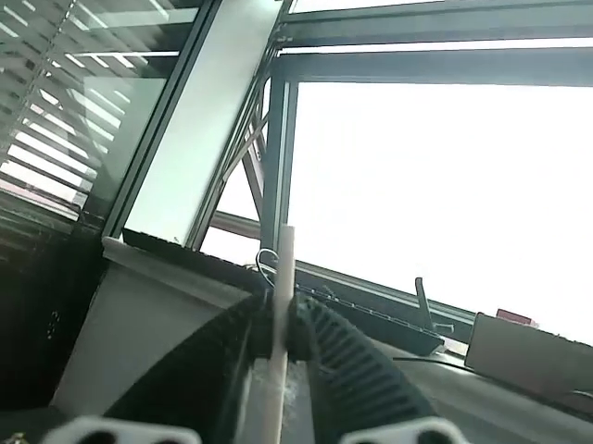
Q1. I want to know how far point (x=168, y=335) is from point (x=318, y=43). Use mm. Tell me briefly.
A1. A straight line from point (x=168, y=335) to point (x=318, y=43) would be 600 millimetres long.

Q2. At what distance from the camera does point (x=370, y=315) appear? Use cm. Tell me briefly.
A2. The camera sees point (x=370, y=315) at a depth of 40.5 centimetres.

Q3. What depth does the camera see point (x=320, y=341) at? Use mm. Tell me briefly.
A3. The distance between the lens and point (x=320, y=341) is 105 millimetres.

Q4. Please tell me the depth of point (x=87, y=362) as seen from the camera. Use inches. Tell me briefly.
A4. From the viewpoint of this photo, point (x=87, y=362) is 23.9 inches away.

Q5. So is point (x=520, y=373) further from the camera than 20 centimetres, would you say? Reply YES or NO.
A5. YES

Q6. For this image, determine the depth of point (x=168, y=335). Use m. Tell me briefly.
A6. The camera is separated from point (x=168, y=335) by 0.547 metres.

